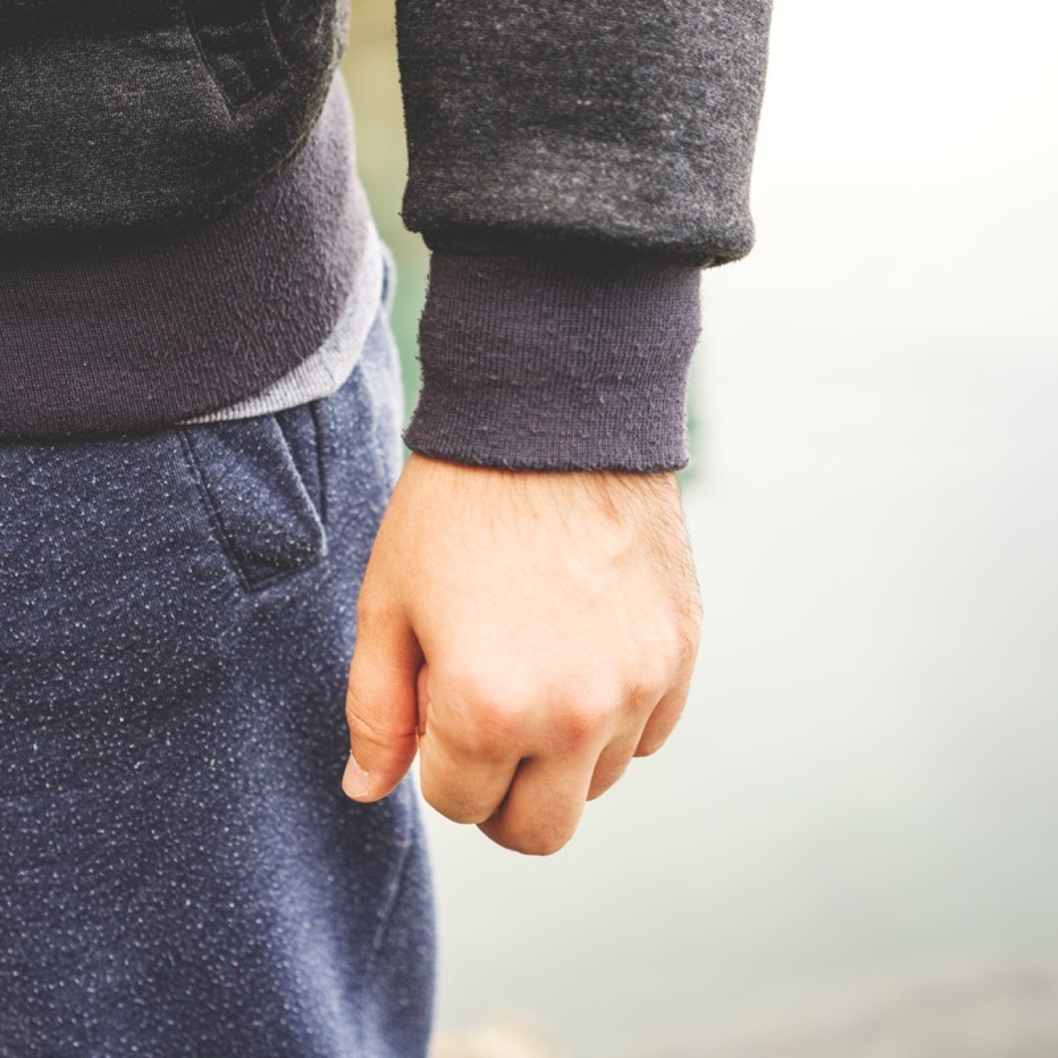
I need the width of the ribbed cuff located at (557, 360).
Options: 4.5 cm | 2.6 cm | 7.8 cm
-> 7.8 cm
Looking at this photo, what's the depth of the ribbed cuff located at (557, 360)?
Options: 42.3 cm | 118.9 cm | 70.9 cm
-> 42.3 cm
